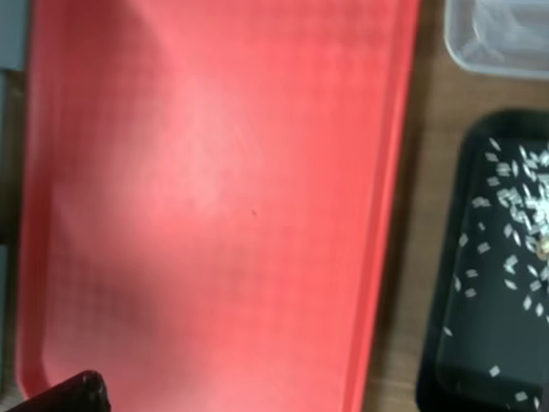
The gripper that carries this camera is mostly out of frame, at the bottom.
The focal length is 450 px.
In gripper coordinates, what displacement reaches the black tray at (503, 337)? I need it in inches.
The TCP reaches the black tray at (503, 337) after a tool-frame translation of 4.4 in to the right, 4.1 in down and 6.1 in forward.
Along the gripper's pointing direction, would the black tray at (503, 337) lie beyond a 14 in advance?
No
